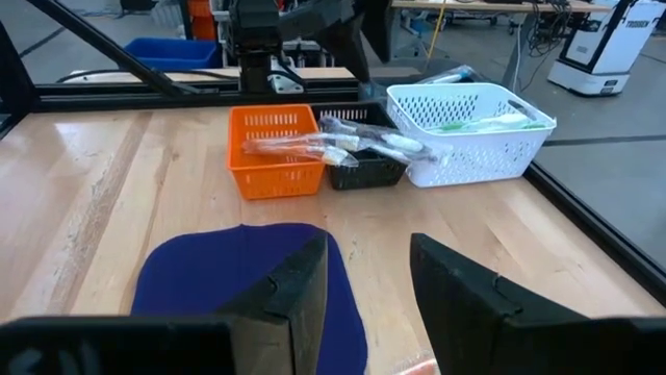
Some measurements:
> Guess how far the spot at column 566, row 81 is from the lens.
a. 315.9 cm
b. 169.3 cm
a
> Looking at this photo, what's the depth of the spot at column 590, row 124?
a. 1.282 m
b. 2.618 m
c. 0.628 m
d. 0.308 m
b
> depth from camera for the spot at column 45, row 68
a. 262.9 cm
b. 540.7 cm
a
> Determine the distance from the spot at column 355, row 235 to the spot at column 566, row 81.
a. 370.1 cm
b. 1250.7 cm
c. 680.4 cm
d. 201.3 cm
a
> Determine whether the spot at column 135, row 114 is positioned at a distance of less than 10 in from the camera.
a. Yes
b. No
b
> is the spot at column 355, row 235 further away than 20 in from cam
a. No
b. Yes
a
